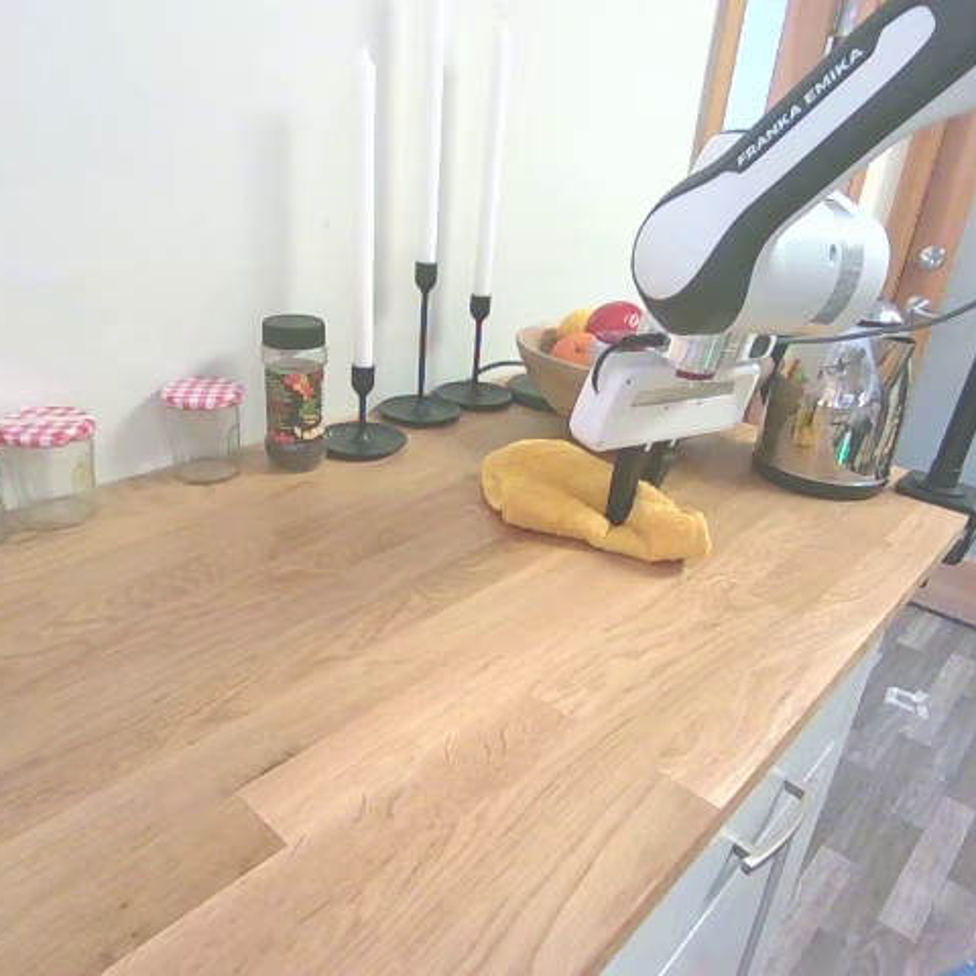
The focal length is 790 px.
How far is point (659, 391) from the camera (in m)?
0.667
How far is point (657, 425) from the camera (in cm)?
68.6
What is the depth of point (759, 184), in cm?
45.9
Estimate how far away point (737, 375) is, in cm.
71.4
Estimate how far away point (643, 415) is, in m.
0.667
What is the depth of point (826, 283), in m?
0.518
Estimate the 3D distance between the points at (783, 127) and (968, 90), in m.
0.086
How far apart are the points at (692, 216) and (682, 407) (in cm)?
23.0
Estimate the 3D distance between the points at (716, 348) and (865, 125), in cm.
24.0
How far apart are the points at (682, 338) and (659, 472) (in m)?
0.148
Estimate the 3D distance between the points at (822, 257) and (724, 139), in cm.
13.7
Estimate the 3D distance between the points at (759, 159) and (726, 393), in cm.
29.5
